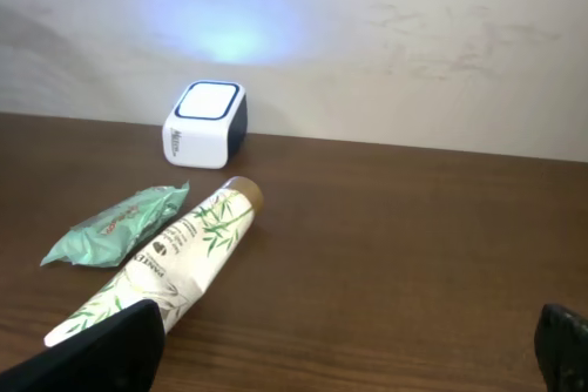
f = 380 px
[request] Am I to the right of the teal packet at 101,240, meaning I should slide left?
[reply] yep
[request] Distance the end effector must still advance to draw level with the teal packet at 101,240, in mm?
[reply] 202
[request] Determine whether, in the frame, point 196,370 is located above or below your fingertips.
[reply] below
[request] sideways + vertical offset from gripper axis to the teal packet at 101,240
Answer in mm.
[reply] 213 to the left / 110 down
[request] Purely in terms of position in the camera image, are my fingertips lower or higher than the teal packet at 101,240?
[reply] lower
